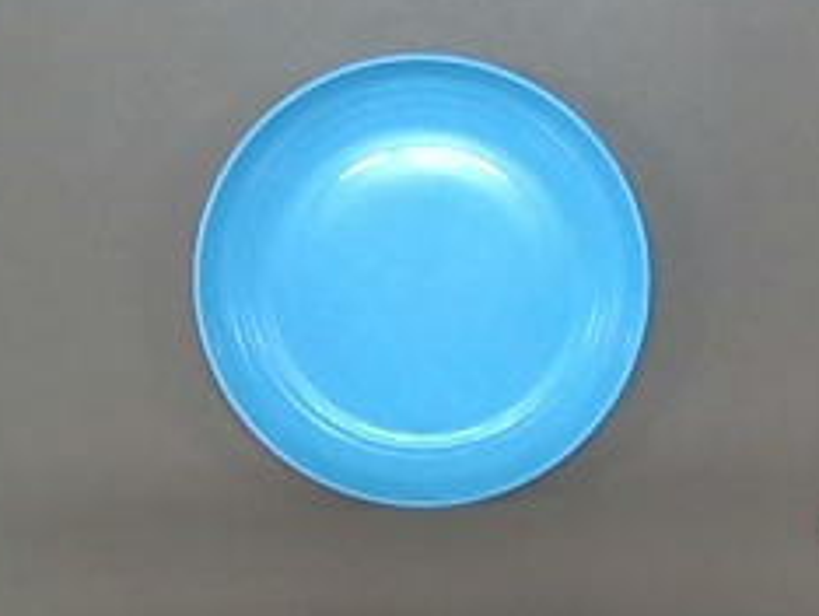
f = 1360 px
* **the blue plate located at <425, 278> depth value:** 608 mm
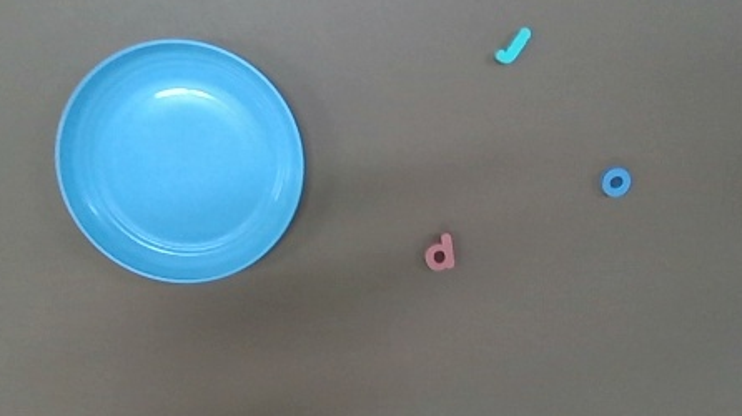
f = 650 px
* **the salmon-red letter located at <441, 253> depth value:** 565 mm
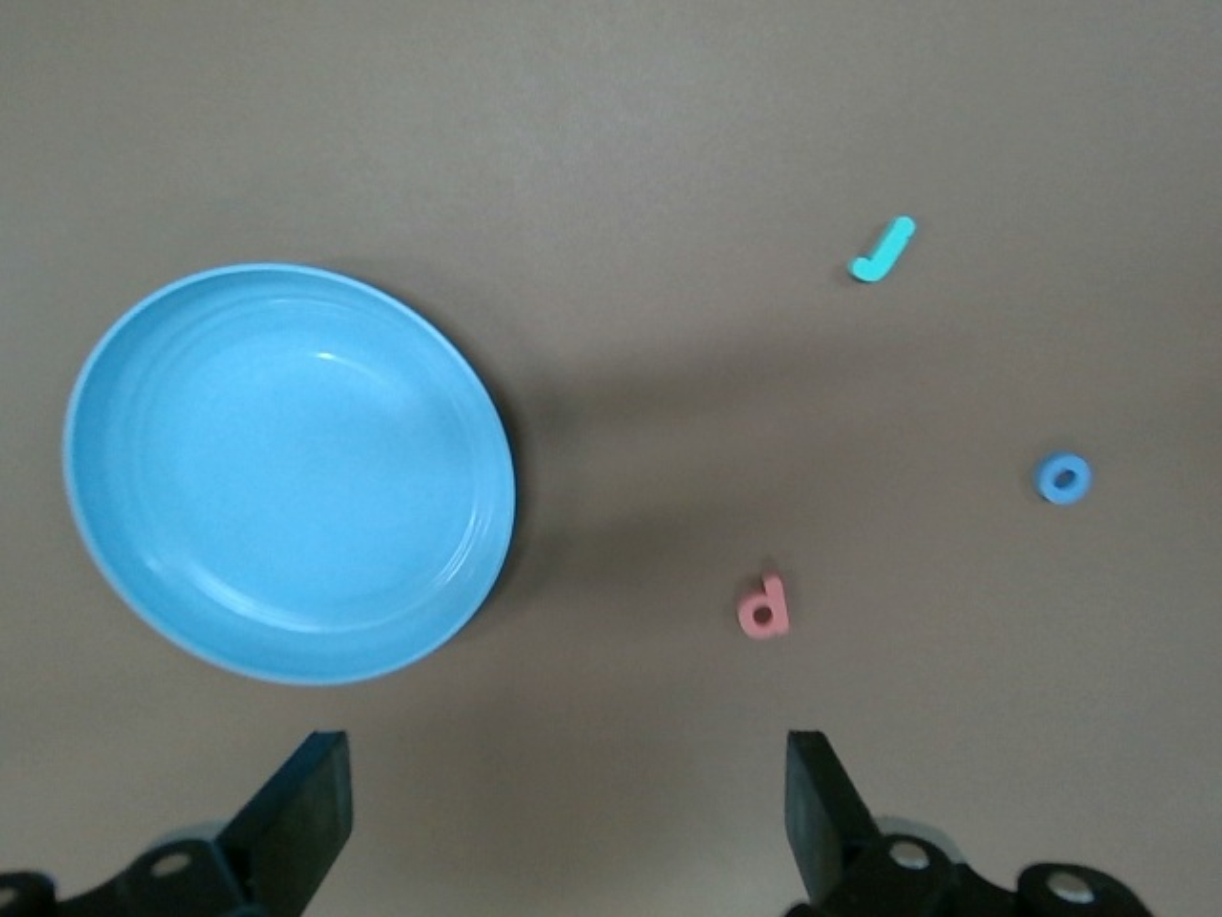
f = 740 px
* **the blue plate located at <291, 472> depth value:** 348 mm
